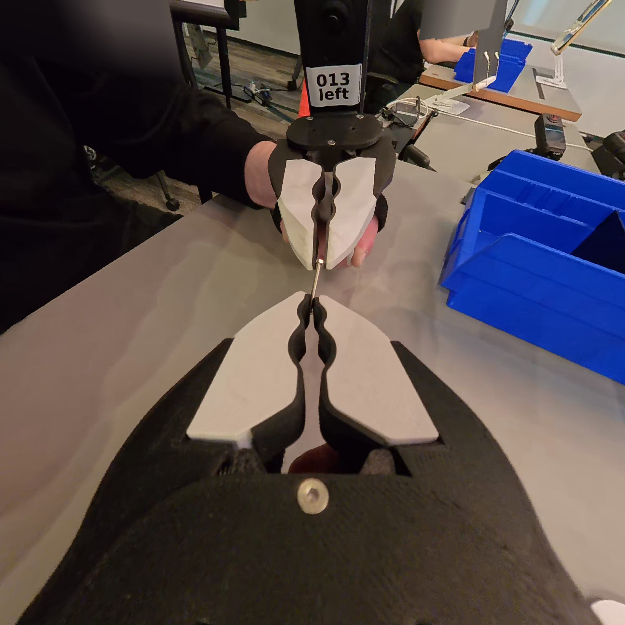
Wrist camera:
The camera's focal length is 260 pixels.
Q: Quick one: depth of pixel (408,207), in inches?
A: 16.1 in
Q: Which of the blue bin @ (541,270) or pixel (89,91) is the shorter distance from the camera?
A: the blue bin @ (541,270)
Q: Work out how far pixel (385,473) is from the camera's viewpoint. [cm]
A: 5.7 cm
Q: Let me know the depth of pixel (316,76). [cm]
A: 19.0 cm
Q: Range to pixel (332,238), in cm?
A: 15.1 cm
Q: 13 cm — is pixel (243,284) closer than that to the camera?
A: no
